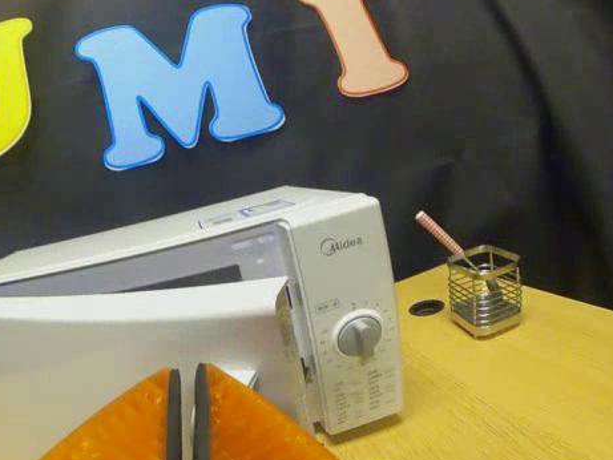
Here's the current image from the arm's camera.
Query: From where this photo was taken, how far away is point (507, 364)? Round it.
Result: Looks like 43 centimetres.
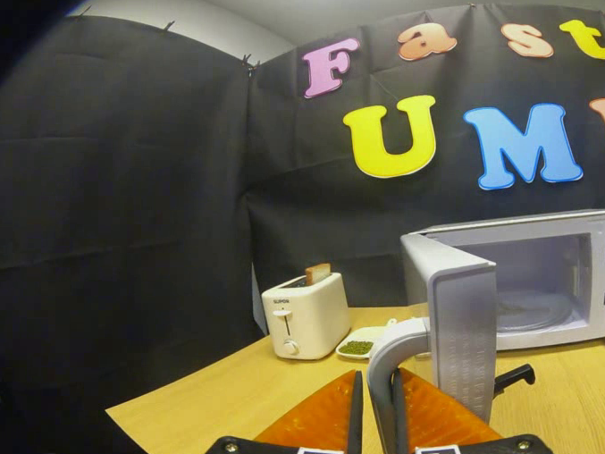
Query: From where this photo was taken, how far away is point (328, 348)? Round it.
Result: Looks like 53 centimetres.
